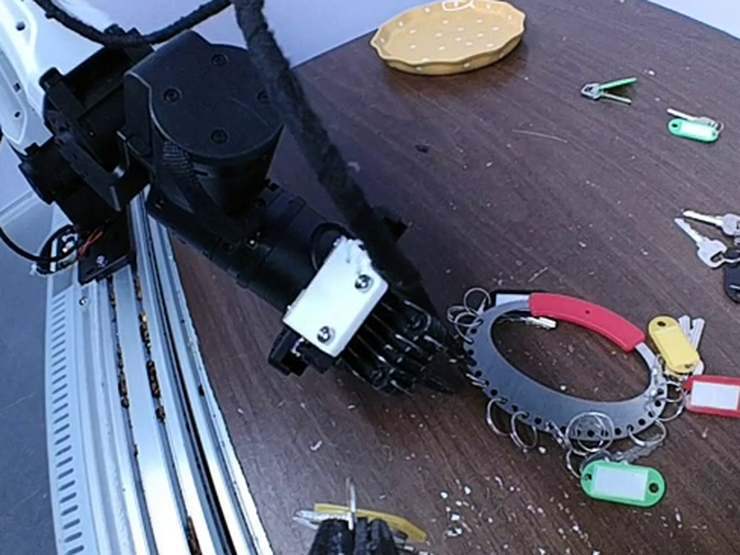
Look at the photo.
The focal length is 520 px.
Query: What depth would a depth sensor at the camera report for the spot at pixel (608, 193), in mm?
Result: 381
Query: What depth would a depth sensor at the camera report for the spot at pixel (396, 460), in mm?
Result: 292
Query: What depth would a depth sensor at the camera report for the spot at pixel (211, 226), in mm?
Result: 246
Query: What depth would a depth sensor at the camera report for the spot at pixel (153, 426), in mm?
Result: 347
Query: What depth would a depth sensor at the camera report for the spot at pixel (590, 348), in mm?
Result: 305
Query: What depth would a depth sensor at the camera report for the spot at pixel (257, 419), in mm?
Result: 333
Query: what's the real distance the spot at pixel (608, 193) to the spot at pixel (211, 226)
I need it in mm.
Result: 305
